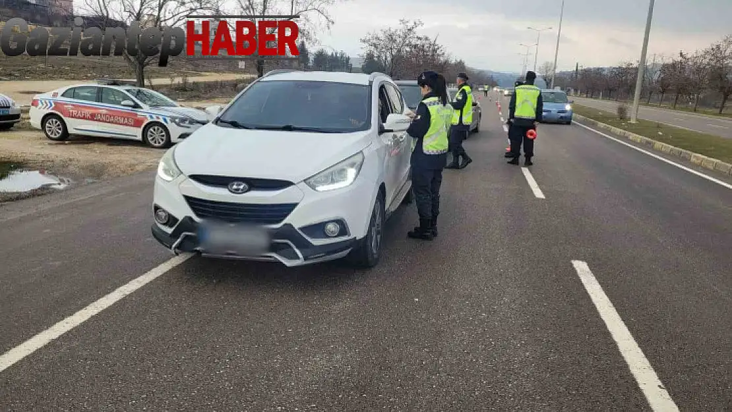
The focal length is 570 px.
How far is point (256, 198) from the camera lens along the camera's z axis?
13.6 feet

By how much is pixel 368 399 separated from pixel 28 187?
7508 millimetres

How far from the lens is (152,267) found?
16.4 ft

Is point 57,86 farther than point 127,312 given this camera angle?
Yes

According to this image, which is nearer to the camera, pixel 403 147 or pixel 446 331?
pixel 446 331

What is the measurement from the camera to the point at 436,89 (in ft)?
19.3

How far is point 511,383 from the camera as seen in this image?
10.6ft

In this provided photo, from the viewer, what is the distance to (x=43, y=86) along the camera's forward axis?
31328 mm

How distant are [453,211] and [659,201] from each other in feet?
11.5

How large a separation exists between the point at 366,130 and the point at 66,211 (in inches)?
166

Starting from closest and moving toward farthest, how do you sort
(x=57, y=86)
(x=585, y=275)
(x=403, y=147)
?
(x=585, y=275)
(x=403, y=147)
(x=57, y=86)

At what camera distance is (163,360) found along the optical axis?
339 centimetres

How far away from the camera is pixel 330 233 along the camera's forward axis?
14.3 ft

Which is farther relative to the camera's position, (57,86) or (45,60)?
(45,60)

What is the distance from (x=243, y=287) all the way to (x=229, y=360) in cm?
121

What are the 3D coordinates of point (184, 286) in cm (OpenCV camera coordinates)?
(-145, 65, 457)

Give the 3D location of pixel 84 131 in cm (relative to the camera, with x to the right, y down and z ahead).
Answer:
(-668, -177, 1352)

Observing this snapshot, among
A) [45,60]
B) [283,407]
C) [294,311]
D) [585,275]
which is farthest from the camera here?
[45,60]

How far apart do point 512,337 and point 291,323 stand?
4.93 ft

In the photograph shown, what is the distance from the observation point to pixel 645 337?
12.8ft

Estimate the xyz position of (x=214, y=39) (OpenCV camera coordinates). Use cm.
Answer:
(-850, -933, 3194)

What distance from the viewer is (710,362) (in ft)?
11.7

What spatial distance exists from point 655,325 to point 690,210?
4811 millimetres
